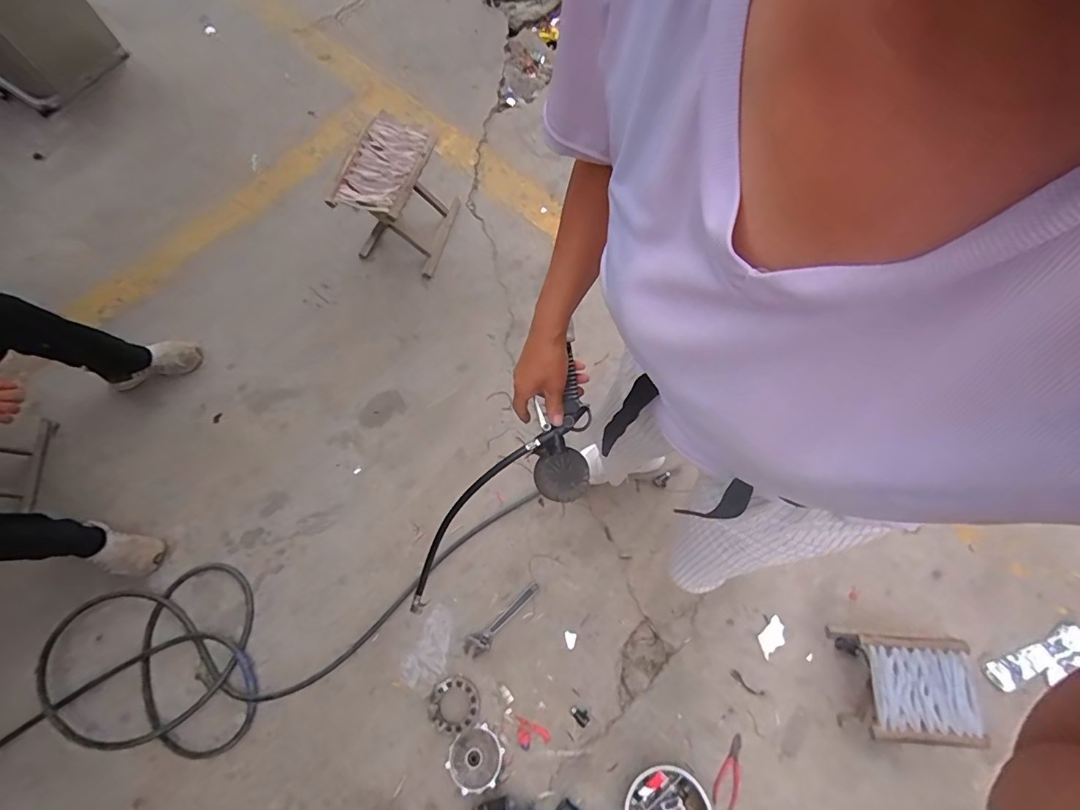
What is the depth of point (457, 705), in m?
1.149
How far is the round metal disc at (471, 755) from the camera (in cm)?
112.7
